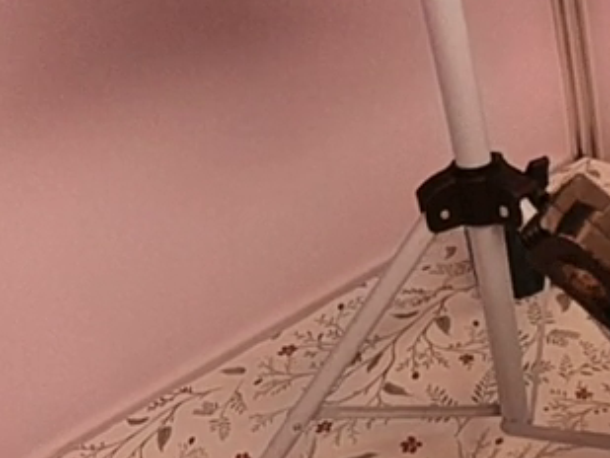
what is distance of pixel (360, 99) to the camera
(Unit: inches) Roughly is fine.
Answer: 28
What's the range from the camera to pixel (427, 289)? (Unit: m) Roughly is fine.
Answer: 0.69
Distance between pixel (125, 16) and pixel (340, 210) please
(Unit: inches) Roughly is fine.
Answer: 12
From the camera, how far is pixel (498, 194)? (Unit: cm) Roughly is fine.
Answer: 32
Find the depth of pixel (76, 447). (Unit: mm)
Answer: 612
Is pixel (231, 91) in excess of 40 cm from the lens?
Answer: yes
